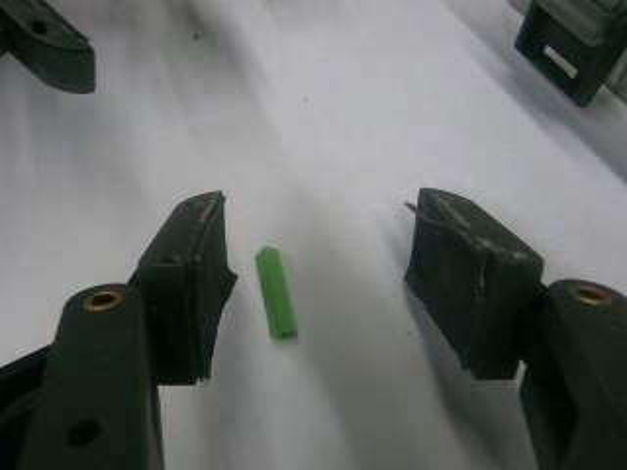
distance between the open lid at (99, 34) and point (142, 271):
Not in this picture
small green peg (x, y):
(279, 292)
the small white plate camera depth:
Can't see any small white plate
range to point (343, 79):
0.142 metres
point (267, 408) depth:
0.101 metres
